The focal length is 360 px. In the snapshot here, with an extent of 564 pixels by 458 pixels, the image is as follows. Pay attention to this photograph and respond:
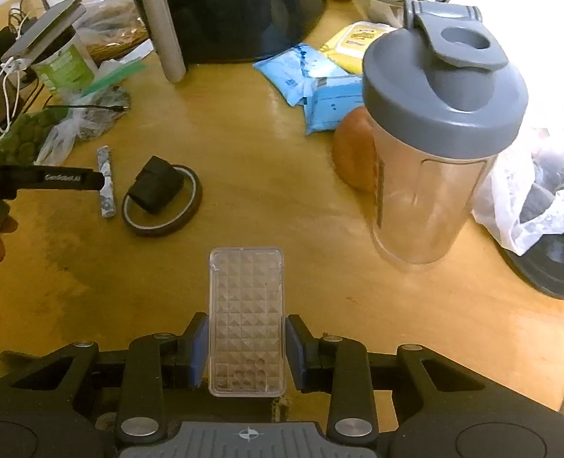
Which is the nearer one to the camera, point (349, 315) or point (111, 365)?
point (111, 365)

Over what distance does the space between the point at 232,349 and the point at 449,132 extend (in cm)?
12.8

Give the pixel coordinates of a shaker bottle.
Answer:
(435, 131)

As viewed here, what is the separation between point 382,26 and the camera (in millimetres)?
394

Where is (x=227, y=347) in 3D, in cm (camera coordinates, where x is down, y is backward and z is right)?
(4.5, -13.1, -2.0)

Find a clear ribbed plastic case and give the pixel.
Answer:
[247, 313]

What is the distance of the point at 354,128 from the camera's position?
295mm

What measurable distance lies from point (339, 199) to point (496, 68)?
0.225 metres

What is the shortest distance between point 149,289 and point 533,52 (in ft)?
1.474

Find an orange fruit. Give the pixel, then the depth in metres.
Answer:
(352, 155), 0.299 metres

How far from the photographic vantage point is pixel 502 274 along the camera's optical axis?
0.271m

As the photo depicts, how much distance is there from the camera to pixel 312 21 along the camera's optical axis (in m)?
0.478

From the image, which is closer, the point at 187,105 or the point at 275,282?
the point at 275,282

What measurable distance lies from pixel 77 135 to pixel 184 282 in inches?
11.87

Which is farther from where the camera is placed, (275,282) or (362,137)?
(362,137)

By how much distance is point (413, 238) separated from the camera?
24.4 cm

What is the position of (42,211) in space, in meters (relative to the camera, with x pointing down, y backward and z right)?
(-0.025, -0.401, -0.311)

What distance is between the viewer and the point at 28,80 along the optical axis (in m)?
0.639

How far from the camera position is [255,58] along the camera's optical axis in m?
0.465

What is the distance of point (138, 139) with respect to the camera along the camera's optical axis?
433mm

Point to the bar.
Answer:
(108, 188)
